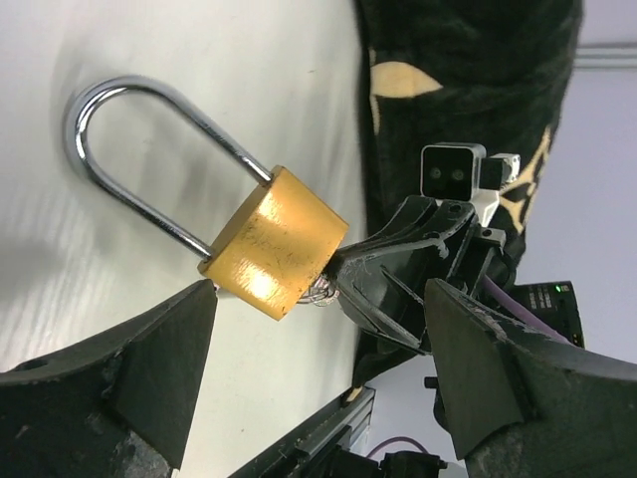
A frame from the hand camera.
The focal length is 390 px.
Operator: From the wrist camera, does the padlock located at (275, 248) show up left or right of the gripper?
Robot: Left, I think.
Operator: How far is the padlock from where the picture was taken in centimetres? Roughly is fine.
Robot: It's 16 cm away.
